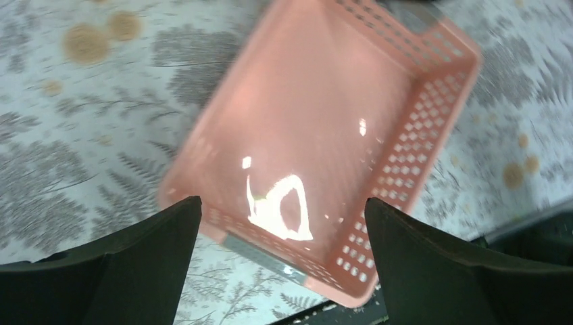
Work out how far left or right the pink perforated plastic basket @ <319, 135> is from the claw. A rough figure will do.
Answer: Probably 4 centimetres to the right.
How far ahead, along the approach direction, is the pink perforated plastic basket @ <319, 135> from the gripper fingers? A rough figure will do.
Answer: Around 16 centimetres forward.
